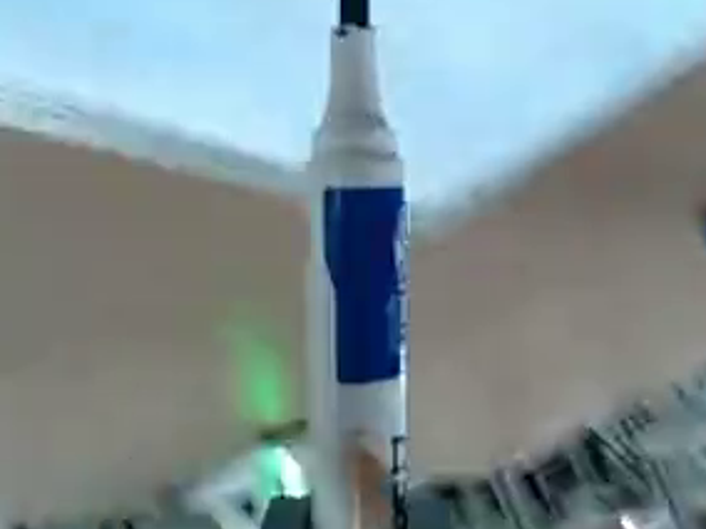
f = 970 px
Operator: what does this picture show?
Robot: a white marker-like object with a blue label and a dark tip stands upright in the middle, in front of a blurry brown and pale blue background.
Operator: From where this photo was taken, how far away is the marker seen at (354, 271)?
Robot: Roughly 133 millimeters
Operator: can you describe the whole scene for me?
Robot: a white, marker-like object with a blue label is upright in the center, with its dark tip at the top edge. behind it are a blurry tan or brown area and a bright pale blue area above. a green glow shows at the lower left, and there's blurry dark and light clutter along the bottom right.
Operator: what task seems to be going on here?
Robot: it looks like a marker is being held or handled, though the exact task isn't clear.
